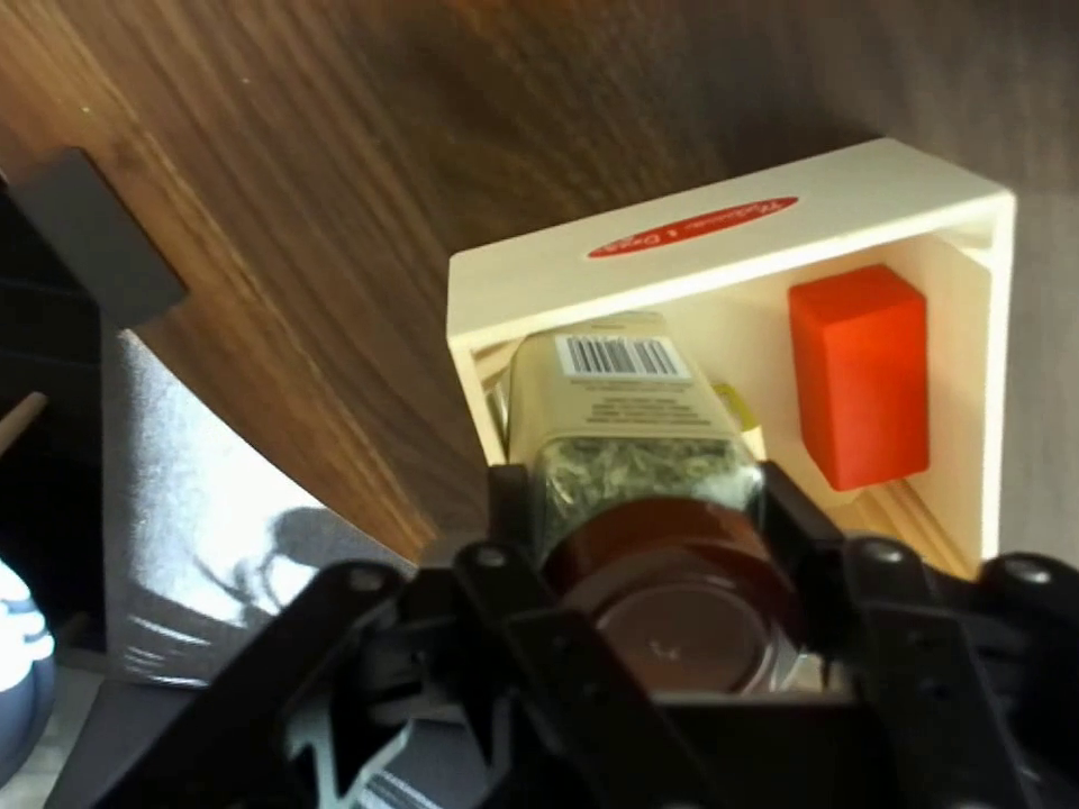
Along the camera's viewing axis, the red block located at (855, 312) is 8.8 in out.
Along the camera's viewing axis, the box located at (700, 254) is 7.9 in out.
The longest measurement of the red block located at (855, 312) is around 2.5 in.
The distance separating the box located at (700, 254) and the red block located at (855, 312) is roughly 2.1 in.
